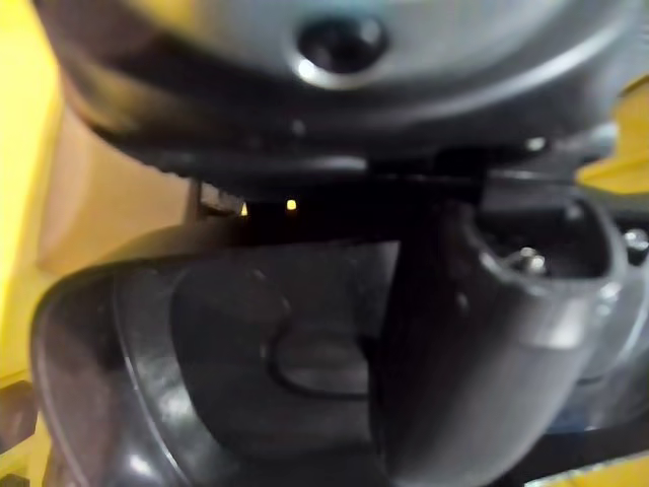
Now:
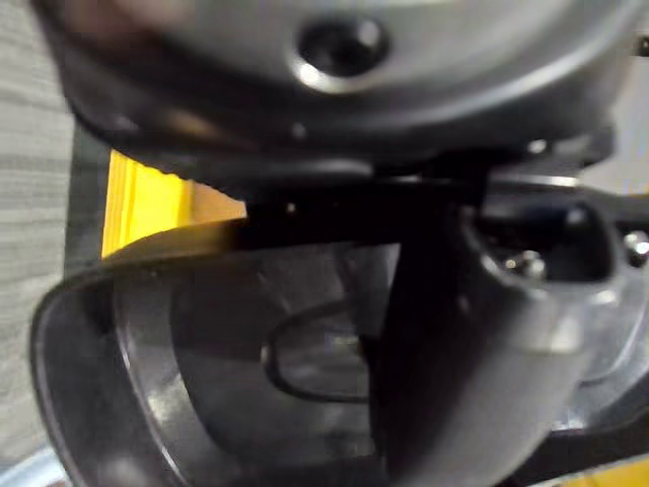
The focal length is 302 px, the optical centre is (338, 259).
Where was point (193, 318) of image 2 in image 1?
moved
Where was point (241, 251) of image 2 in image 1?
on the gripper
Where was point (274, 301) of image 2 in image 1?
moved
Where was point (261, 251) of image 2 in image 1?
on the gripper
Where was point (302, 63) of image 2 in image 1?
moved
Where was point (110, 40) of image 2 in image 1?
on the gripper
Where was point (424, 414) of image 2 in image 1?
on the gripper
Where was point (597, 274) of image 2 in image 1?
on the gripper
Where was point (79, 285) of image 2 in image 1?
on the gripper
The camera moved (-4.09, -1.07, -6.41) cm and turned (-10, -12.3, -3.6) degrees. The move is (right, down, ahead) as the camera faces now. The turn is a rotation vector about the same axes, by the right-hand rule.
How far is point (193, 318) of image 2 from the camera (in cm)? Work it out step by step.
Match in image 1: it moved, so can't triangulate
Depth by eye: about 12.3 cm
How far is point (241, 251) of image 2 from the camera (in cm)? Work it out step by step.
Match in image 1: it moves with the camera, so can't triangulate
Depth by eye: about 8.1 cm
